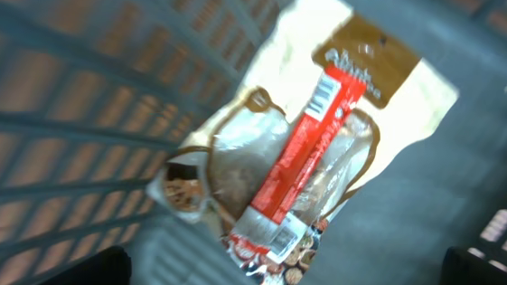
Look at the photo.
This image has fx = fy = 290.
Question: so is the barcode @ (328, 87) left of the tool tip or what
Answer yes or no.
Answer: No

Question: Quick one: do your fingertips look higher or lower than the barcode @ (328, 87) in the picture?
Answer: The fingertips are lower in the picture.

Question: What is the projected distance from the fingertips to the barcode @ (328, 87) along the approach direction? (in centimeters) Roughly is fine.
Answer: About 16 cm along the axis.

